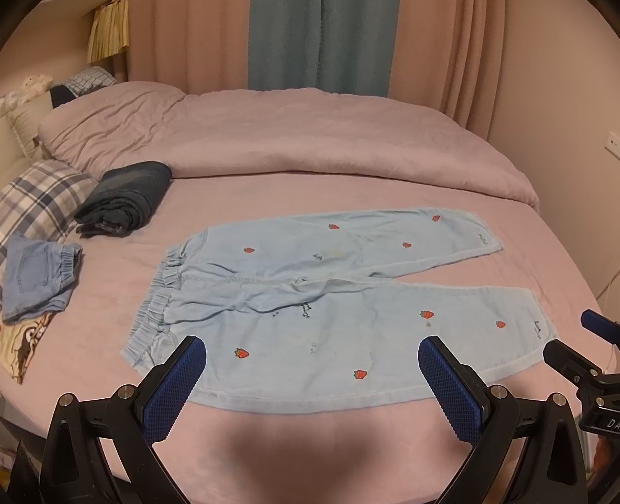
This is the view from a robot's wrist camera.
Is it the spot at (170, 407) or the spot at (302, 120) that's farther from the camera?
the spot at (302, 120)
What is the depth value of the spot at (506, 348) in inches? Roughly is fine.
about 11 in
Which of the spot at (325, 436) or the spot at (127, 223) is the shorter distance from the camera?
the spot at (325, 436)
Judging from the image, how far is the spot at (325, 436) from the spot at (127, 223) in inches? Roughly is fine.
about 20 in
From the camera, how far is the spot at (121, 104) in inches? Roughly is fine.
about 27 in
What is the Euclidean distance between the spot at (302, 120) and the spot at (121, 104) in inches? Roughly is fine.
about 30 in
